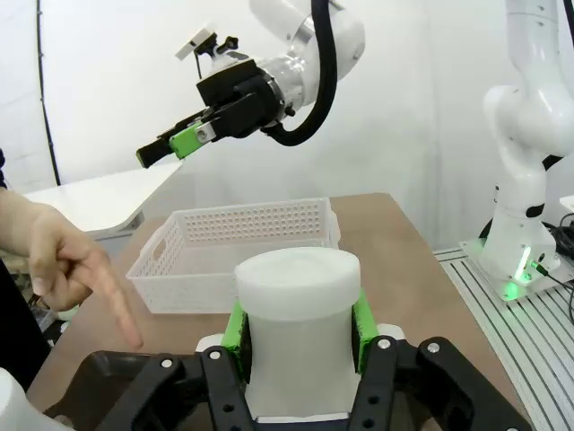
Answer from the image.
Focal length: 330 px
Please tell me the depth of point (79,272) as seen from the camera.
Point (79,272) appears at a camera distance of 27.8cm.
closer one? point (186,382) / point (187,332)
Looking at point (186,382) and point (187,332), the camera sits closer to point (186,382).
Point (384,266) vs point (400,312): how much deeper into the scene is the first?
With point (400,312) set to zero depth, point (384,266) sits at 9.6cm.
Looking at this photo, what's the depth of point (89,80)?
The scene depth at point (89,80) is 120.3cm.
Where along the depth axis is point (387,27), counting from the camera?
The estimated depth of point (387,27) from the camera is 119.4cm.
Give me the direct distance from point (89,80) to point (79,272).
Measured in 3D, the distance from point (89,80) to point (79,272) is 134.8cm.
